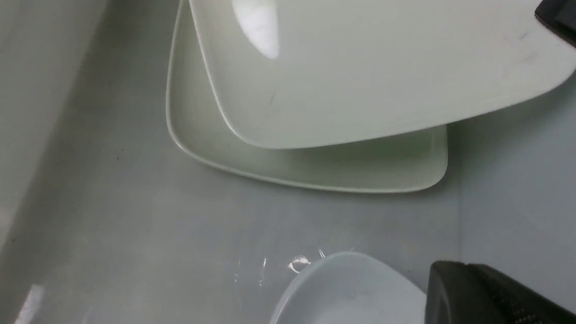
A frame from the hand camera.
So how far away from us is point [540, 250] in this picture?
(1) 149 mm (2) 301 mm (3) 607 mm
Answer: 2
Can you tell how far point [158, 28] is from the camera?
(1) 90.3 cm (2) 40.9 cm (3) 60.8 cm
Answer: 2
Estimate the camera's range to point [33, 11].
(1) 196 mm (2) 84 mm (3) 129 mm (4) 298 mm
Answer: 4
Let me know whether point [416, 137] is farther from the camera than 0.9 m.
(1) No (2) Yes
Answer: 1
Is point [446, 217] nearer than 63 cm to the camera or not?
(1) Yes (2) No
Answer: 1
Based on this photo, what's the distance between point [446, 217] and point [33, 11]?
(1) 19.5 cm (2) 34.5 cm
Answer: 2
